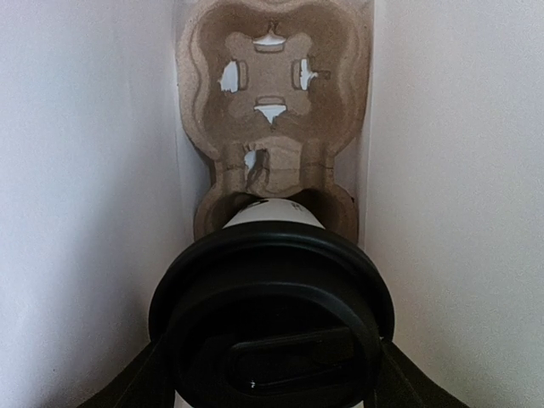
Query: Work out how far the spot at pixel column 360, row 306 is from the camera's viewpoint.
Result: 75 millimetres
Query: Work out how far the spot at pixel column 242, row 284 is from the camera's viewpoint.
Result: 71 millimetres
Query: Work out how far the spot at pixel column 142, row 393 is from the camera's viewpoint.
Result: 63 millimetres
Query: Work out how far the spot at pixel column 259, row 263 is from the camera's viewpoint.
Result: 78 millimetres
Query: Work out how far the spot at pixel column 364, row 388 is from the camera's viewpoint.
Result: 71 millimetres
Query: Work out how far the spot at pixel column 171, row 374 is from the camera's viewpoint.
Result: 77 millimetres
